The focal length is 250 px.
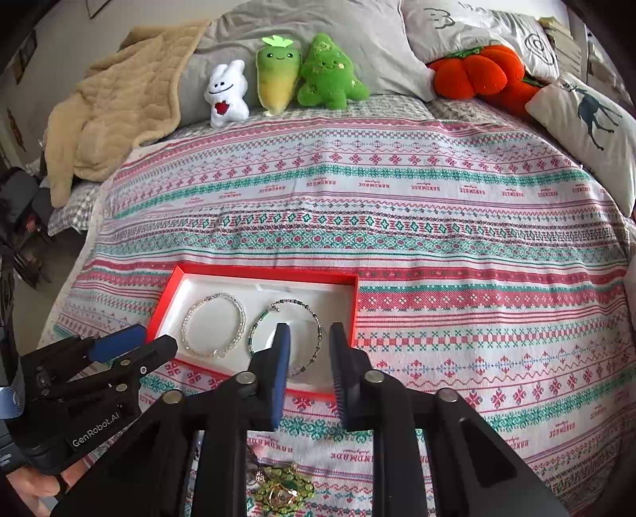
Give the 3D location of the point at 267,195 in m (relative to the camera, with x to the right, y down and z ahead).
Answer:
(-0.061, -0.104, 0.333)

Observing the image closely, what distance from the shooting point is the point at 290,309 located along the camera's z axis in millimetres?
197

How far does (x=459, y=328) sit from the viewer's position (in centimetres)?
18.9

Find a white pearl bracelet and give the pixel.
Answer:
[190, 318]

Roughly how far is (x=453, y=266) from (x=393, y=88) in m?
0.58

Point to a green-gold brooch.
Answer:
(284, 489)

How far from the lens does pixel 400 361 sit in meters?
0.19

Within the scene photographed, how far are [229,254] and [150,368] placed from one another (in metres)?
0.18

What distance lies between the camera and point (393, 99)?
20.09 inches

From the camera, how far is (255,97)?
0.51 meters

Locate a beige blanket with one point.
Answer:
[119,107]

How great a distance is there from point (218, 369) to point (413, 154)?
1.190 feet

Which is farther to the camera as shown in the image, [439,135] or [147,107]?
[147,107]

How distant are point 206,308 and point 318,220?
15.6cm

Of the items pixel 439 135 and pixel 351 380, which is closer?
pixel 351 380

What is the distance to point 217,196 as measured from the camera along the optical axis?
1.193 ft

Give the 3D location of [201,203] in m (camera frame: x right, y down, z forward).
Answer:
(-0.180, -0.108, 0.364)

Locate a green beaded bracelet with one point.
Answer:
(262, 316)

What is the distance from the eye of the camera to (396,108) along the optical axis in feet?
1.49

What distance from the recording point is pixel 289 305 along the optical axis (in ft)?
0.65

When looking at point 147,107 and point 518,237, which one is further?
point 147,107
